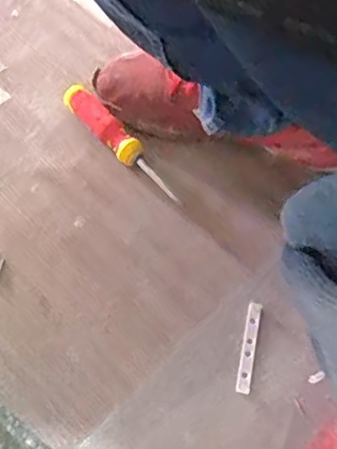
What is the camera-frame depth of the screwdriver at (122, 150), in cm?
57.9
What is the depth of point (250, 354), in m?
0.50
